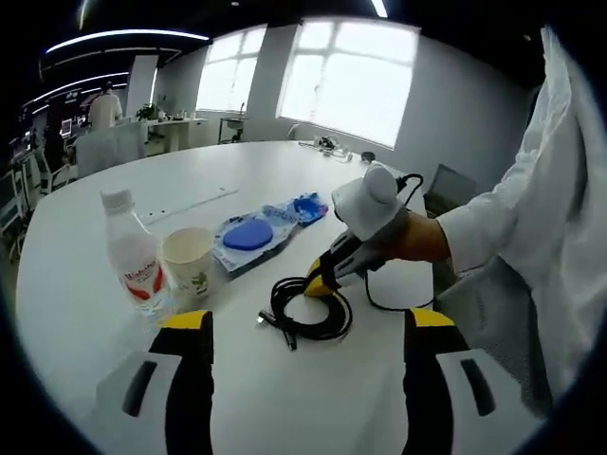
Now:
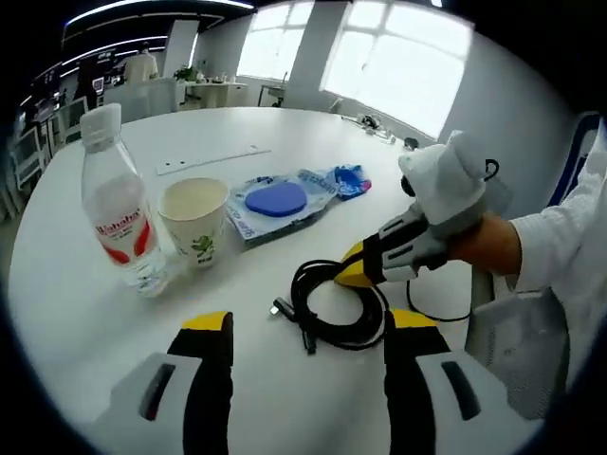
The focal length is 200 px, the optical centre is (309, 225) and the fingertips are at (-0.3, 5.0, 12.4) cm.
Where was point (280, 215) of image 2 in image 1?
[253, 248]
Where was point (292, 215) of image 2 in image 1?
[263, 247]
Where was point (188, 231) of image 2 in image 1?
[189, 271]
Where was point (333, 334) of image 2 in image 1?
[308, 330]
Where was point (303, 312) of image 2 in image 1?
[282, 317]
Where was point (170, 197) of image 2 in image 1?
[169, 245]
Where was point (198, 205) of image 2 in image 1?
[194, 249]
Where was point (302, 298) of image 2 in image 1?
[280, 308]
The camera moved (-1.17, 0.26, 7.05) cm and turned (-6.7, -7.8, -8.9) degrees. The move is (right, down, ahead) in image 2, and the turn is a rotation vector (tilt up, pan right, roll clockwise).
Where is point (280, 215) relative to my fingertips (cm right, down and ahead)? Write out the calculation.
Same point in image 1: (253, 248)
Lens distortion: small
With the camera's turn undone = (253, 248) rotated by (6.7, 7.8, 8.9) degrees = (281, 218)
Parallax in y = 218 - 215 = 3 px, too small to triangulate
Estimated depth ~ 28.8 cm
Right of the camera = (x - centre x) * depth / focal length = (280 - 309) * 28.8 / 200 = -4.2 cm
Down from the camera = (y - centre y) * depth / focal length = (215 - 225) * 28.8 / 200 = -1.4 cm
Offset = (right, down, depth) - fingertips = (-4.2, -1.4, 28.8) - (-0.3, 5.0, 12.4) = (-3.9, -6.4, 16.4) cm
Would closing now pinch that exact spot? no
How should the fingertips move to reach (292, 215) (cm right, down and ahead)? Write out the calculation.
Same point in image 1: (263, 247)
Lens distortion: small
With the camera's turn undone = (263, 247) rotated by (6.7, 7.8, 8.9) degrees = (290, 218)
Parallax in y = 218 - 215 = 3 px, too small to triangulate
Estimated depth ~ 29.7 cm
Right of the camera = (x - centre x) * depth / focal length = (292 - 309) * 29.7 / 200 = -2.5 cm
Down from the camera = (y - centre y) * depth / focal length = (215 - 225) * 29.7 / 200 = -1.5 cm
Offset = (right, down, depth) - fingertips = (-2.5, -1.5, 29.7) - (-0.3, 5.0, 12.4) = (-2.2, -6.5, 17.3) cm
Would closing now pinch that exact spot? no
